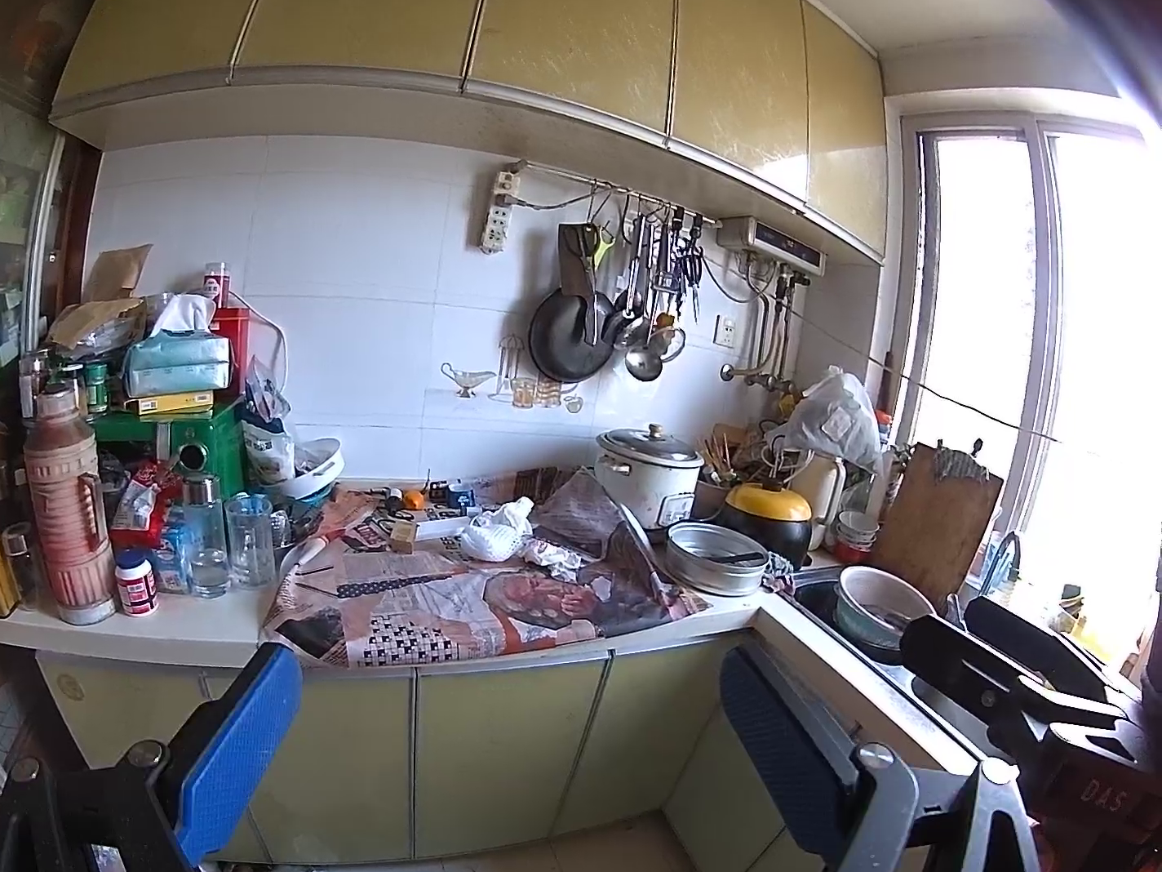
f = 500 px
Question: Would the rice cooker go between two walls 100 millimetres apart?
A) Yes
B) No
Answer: B

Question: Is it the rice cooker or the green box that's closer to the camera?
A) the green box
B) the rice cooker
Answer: A

